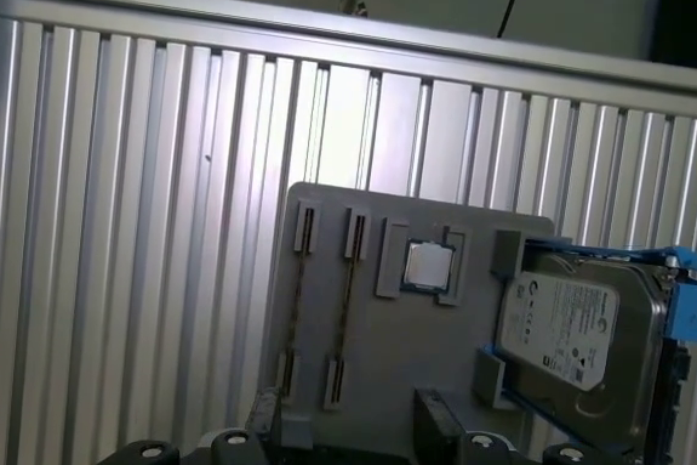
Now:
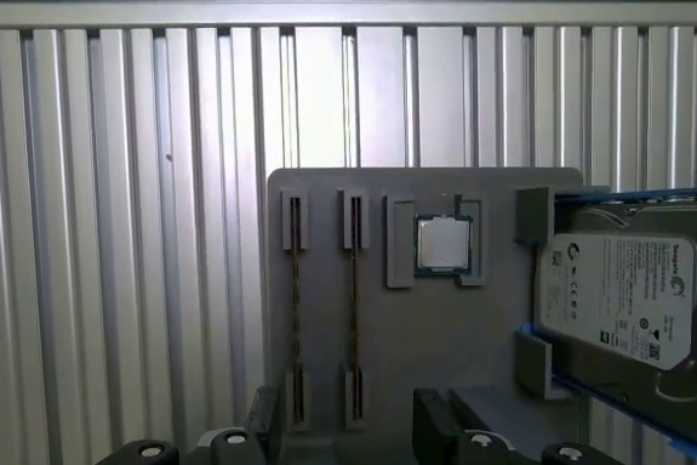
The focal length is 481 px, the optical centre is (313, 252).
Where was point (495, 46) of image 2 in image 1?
[496, 105]
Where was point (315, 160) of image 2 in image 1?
[331, 178]
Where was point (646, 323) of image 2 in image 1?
[577, 352]
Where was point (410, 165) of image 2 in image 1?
[410, 195]
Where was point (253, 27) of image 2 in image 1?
[296, 59]
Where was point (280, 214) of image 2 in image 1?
[295, 220]
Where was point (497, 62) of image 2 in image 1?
[496, 119]
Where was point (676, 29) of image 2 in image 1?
[651, 115]
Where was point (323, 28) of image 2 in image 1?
[354, 69]
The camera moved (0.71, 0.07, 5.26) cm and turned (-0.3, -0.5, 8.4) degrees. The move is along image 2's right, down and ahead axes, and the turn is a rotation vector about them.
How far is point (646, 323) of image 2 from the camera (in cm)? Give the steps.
In image 1: (577, 352)
Lens distortion: small
Without the rotation = (577, 352) rotated by (0.3, 0.5, -8.4) degrees = (594, 310)
Disparity in x = 594 - 646 = -52 px
Pixels from centre = 594 - 313 = 281 px
Depth = (focal length * move right - pixels from centre * move ahead) / disparity = (481 * 0.71 - 281 * 5.26) / (-52) = (341.51 - 1478.06) / (-52) = -1136.55 / (-52) = 21.9 cm
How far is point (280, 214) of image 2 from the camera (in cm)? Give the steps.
In image 1: (295, 220)
Lens distortion: small
Without the rotation = (295, 220) rotated by (0.3, 0.5, -8.4) degrees = (295, 220)
Disparity in x = 295 - 280 = 15 px
Pixels from centre = 295 - 313 = -18 px
Depth = (focal length * move right - pixels from centre * move ahead) / disparity = (481 * 0.71 - (-18) * 5.26) / 15 = (341.51 - (-94.68)) / 15 = 436.19 / 15 = 29.1 cm
